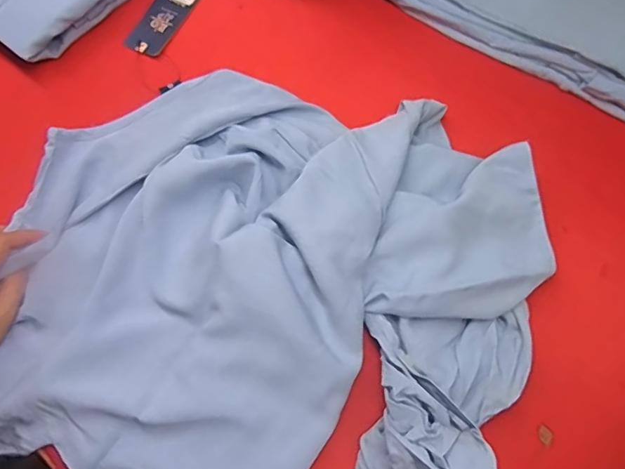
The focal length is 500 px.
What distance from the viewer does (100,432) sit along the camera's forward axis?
40.8 cm

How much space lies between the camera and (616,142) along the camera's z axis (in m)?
0.555

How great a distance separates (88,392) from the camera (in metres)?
0.404

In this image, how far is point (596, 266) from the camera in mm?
503

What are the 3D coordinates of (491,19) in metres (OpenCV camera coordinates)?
(0.204, -0.248, 0.565)

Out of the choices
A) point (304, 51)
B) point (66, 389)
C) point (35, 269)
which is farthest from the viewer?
point (304, 51)

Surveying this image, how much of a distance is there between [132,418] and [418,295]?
0.836 feet

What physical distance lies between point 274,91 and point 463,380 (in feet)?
1.059

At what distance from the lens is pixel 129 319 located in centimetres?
43.2

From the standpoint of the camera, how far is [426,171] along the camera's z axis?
1.584 ft

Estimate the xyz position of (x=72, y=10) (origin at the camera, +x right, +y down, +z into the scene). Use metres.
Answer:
(-0.257, -0.240, 0.503)

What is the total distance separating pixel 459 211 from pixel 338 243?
4.69 inches

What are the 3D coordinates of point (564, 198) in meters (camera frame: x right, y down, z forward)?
(0.258, -0.039, 0.527)

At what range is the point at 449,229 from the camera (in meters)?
0.453

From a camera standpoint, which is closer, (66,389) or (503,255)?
(66,389)

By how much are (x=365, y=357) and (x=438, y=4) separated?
40.5 centimetres

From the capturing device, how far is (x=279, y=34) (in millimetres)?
590

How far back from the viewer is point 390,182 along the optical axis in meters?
0.469

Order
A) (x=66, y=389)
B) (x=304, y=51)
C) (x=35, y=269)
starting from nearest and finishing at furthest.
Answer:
(x=66, y=389) < (x=35, y=269) < (x=304, y=51)

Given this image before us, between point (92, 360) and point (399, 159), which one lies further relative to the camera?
point (399, 159)

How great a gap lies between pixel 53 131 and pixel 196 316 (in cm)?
23.8

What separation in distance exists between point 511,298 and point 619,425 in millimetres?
133

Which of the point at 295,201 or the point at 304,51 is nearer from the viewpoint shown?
the point at 295,201
